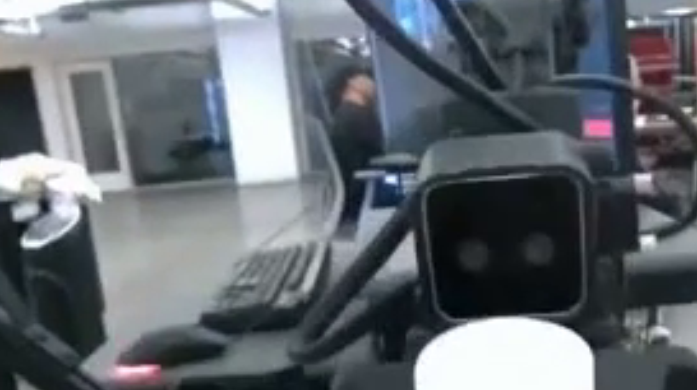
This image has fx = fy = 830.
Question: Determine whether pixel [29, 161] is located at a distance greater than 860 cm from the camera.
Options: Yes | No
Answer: No

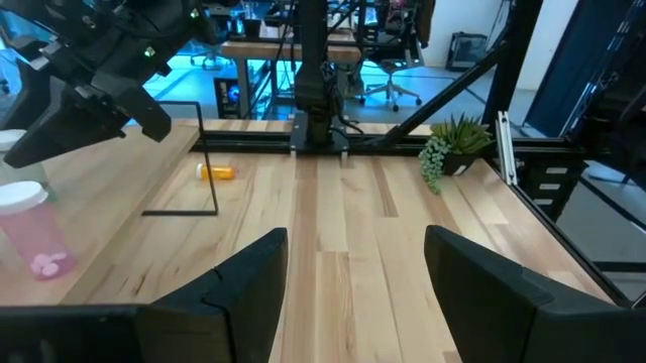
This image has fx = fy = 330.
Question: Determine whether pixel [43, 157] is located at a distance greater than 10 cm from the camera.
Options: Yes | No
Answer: Yes

